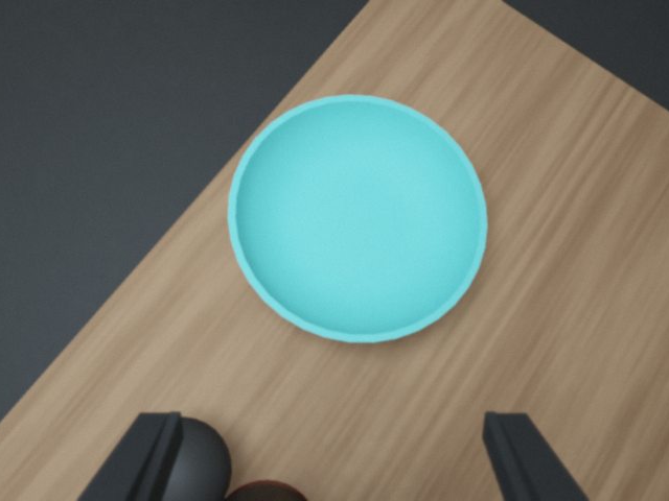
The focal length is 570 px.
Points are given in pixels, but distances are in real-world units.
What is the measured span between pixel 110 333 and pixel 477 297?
6.48 inches

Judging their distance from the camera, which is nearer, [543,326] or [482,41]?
[543,326]

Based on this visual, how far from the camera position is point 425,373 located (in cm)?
25.5

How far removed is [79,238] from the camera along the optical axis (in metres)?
0.259

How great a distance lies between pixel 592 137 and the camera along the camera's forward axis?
0.295 metres

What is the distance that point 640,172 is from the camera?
292 mm

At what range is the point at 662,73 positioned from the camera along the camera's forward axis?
312mm

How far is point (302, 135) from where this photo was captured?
26.4 cm

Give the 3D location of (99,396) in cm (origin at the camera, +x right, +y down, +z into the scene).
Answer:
(-9.8, 6.1, 24.0)

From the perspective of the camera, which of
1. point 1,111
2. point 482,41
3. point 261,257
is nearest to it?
point 261,257

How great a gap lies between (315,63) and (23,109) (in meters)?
0.142

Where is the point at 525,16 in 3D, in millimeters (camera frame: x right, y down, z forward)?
(104, -128, 313)

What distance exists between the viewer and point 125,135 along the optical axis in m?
0.274

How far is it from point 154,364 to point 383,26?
0.203 m

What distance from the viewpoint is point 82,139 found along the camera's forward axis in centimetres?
27.1

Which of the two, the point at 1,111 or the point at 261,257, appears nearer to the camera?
the point at 261,257

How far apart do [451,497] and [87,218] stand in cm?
20.2
